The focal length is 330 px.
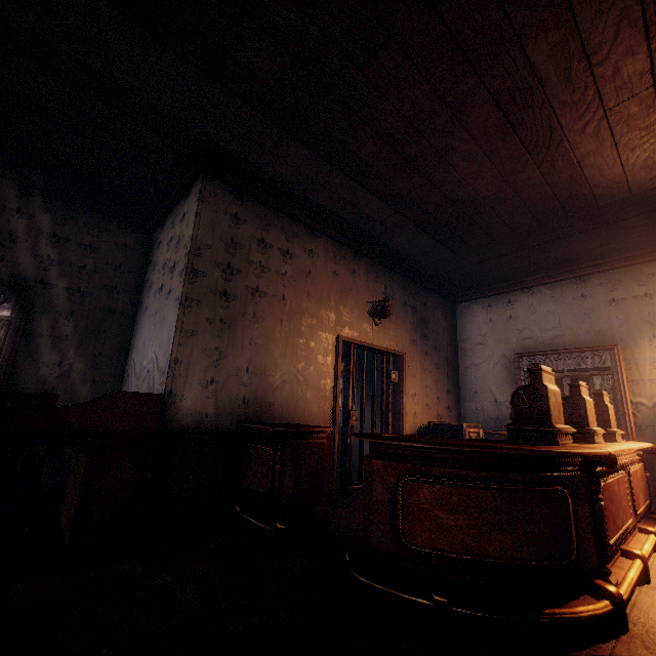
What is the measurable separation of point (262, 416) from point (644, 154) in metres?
5.03

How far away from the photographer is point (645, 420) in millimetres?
4922

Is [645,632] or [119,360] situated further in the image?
[119,360]

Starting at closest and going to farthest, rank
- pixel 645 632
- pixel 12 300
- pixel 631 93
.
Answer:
pixel 645 632
pixel 631 93
pixel 12 300

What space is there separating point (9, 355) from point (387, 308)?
5.02m

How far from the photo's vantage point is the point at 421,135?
134 inches

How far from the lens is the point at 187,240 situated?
3.70 m

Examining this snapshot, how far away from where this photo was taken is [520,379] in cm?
623

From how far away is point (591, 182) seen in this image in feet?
12.8

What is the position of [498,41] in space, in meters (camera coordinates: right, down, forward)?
(1.31, -2.20, 2.52)

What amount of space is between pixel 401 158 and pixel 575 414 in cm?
326

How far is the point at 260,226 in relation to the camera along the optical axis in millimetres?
4242

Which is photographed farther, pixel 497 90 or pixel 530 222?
pixel 530 222

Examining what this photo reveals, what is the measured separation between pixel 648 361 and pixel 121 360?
7864mm

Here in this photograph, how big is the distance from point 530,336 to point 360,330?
3.56 m

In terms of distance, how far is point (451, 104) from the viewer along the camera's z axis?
3037 mm

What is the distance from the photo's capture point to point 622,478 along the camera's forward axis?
114 inches

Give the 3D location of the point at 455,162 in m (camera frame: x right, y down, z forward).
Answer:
(1.45, -1.88, 3.72)

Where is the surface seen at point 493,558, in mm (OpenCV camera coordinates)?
(962, 1337, 1905)

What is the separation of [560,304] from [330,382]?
15.2ft

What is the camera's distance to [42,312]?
4172mm

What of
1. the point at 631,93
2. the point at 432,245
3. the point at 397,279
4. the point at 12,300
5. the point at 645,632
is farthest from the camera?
the point at 397,279

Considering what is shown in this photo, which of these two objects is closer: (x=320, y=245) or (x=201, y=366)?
(x=201, y=366)
